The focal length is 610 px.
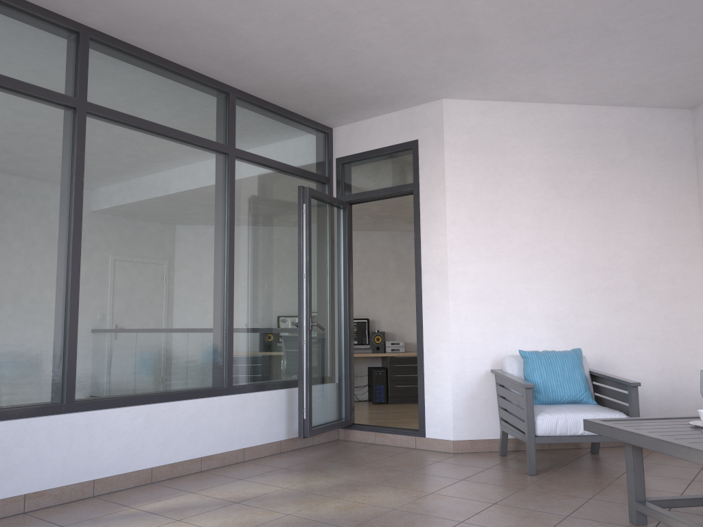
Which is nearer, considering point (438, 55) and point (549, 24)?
point (549, 24)

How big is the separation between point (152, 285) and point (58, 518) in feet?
4.98

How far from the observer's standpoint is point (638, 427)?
3014 mm

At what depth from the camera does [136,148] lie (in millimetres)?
4101

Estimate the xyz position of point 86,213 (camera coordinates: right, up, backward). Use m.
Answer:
(-1.65, 0.31, -3.78)

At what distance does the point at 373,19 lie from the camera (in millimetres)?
3816

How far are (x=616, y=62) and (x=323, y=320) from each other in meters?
3.01

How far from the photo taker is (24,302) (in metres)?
3.44

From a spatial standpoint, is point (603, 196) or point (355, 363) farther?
point (355, 363)

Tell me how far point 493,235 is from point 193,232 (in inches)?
94.9

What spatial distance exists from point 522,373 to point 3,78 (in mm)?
3967

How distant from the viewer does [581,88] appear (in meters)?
4.93

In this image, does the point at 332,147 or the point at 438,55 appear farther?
the point at 332,147

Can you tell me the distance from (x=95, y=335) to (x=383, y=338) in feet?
19.9

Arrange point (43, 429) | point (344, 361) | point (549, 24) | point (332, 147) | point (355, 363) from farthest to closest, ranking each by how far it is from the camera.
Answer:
point (355, 363), point (332, 147), point (344, 361), point (549, 24), point (43, 429)

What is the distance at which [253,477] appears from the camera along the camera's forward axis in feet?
13.3

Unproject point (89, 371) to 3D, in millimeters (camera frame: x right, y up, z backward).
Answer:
(-1598, -660, -3715)

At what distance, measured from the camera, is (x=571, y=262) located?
5107 mm

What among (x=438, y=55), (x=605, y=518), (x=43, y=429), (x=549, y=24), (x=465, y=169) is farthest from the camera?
(x=465, y=169)

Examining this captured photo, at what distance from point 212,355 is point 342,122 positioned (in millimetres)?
2500

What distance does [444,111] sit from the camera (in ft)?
16.8

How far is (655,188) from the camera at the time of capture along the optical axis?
5296 millimetres

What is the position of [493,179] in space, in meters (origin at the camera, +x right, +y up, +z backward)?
(1.19, 0.70, -5.10)
